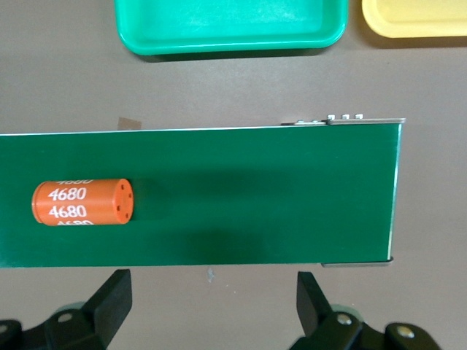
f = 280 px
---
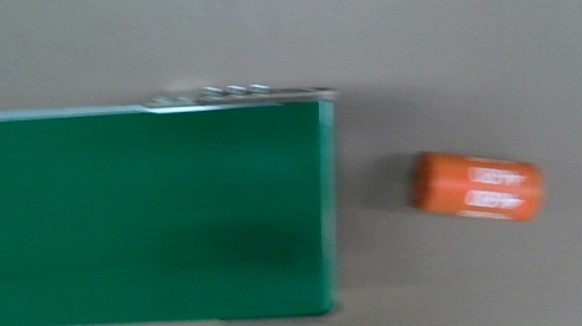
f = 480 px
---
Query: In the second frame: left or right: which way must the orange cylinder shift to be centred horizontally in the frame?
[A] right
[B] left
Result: [B]
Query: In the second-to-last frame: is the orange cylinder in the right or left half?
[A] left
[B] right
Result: [A]
